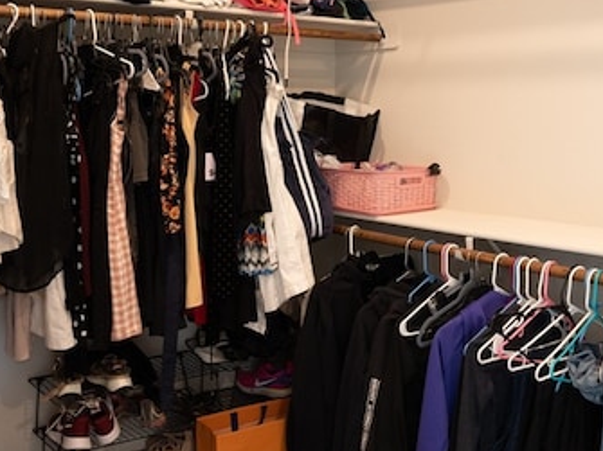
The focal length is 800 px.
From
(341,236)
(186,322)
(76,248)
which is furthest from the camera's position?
(341,236)

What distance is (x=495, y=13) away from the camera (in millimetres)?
2573

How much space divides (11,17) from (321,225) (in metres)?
1.06

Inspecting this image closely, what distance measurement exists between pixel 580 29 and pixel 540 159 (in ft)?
1.39

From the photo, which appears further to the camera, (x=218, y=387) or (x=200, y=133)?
(x=218, y=387)

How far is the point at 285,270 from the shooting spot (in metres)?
2.37

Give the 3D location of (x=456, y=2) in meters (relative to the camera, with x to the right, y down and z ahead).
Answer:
(0.54, -0.78, 2.70)

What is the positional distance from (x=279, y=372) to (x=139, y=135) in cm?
103

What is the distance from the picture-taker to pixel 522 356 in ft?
6.46

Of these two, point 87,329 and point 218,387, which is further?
point 218,387

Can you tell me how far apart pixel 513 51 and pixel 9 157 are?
5.09 feet

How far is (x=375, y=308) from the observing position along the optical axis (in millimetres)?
2330

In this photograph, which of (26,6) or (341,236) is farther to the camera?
(341,236)

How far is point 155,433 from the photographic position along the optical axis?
289 cm

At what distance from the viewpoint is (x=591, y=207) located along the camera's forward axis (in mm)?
2363

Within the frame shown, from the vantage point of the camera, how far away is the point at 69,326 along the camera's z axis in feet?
7.17

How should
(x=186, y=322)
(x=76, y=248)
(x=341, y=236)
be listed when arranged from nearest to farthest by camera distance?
(x=76, y=248) < (x=186, y=322) < (x=341, y=236)

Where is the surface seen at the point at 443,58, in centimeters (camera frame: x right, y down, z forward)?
(51, -60, 278)

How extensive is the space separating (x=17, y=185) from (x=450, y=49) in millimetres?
1506

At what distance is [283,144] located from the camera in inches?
94.6

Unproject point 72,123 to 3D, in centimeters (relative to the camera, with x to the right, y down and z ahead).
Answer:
(-60, -27, 215)

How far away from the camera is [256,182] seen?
2256 mm

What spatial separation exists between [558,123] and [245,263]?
106cm
